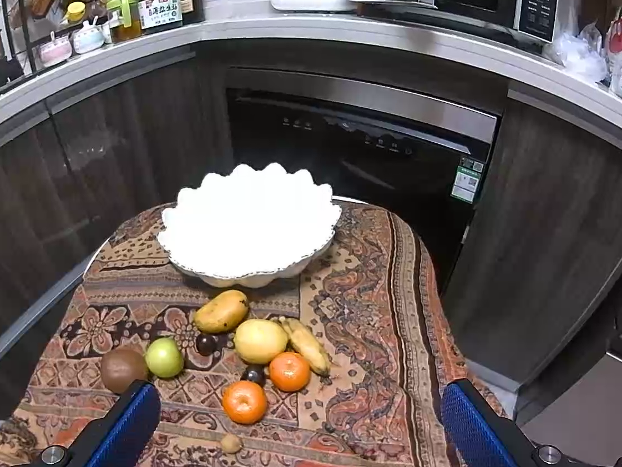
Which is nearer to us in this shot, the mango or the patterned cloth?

The patterned cloth.

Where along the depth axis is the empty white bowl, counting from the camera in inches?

23.4 inches.

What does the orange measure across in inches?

2.0 inches.

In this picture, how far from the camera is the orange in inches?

13.5 inches.

